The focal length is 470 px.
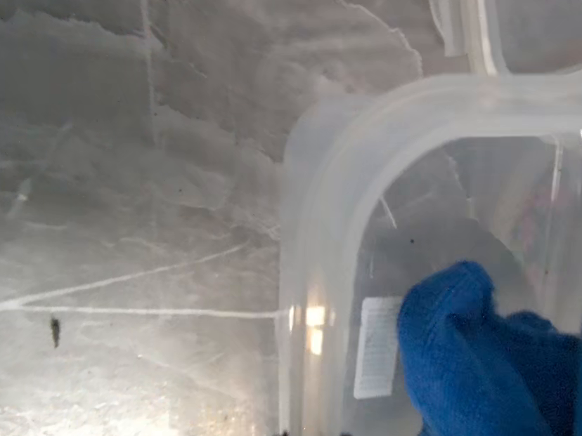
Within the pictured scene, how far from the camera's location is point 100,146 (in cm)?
13.7

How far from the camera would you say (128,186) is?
0.142 meters

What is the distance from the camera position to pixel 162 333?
0.153 metres

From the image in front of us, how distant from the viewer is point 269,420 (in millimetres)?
174

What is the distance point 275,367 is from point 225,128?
8.1 cm

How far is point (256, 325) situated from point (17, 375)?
0.070 m

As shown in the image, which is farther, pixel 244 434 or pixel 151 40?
pixel 244 434

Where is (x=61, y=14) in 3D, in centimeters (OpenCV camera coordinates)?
(-6.1, -5.2, 12.8)

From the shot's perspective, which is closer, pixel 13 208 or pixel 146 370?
pixel 13 208

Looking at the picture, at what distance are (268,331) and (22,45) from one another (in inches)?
4.30

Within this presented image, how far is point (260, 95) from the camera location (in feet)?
0.498

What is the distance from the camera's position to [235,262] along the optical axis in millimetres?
158

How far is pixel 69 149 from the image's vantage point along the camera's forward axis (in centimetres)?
13.4

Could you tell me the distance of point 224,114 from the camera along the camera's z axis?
14.9 centimetres

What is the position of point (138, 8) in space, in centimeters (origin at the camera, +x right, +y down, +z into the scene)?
(-4.3, -5.6, 13.4)

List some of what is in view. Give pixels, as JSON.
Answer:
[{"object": "small rectangular lunch box", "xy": [580, 111]}]
